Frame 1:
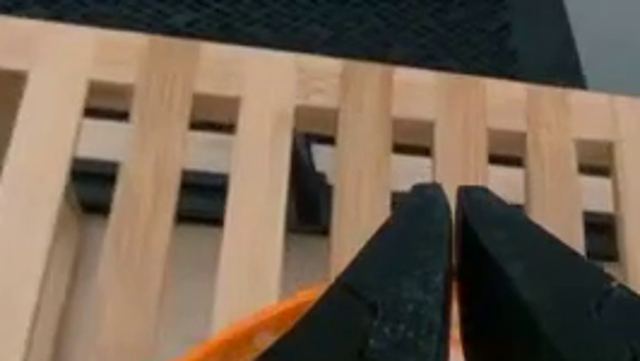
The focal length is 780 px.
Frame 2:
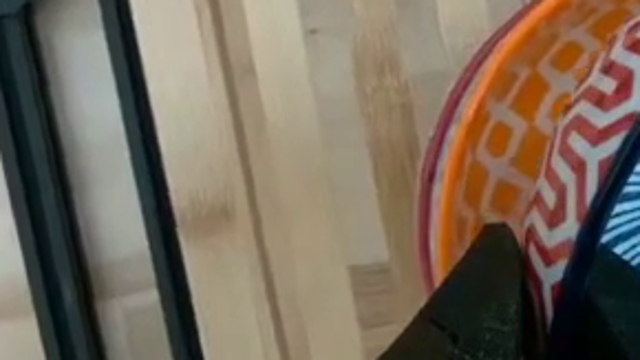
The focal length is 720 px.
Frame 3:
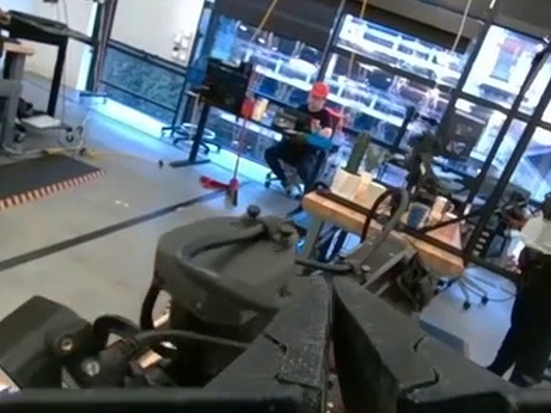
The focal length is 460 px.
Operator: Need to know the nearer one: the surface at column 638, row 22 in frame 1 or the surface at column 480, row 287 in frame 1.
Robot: surface at column 480, row 287 in frame 1
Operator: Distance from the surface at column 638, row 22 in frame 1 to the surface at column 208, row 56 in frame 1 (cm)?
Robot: 132.1
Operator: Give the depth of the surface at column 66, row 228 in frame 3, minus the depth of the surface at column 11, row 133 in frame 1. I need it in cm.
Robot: 263.6
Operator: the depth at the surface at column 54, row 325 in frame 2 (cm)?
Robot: 38.8
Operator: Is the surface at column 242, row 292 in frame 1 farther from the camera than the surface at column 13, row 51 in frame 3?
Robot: no
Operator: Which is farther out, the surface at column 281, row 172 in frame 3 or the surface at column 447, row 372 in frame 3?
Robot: surface at column 281, row 172 in frame 3
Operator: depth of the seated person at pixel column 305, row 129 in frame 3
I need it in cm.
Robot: 449.6
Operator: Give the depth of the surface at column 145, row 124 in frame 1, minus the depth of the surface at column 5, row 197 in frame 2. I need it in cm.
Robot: -17.5
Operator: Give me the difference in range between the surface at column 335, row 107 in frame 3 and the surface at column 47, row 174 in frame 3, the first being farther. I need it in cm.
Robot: 126.2
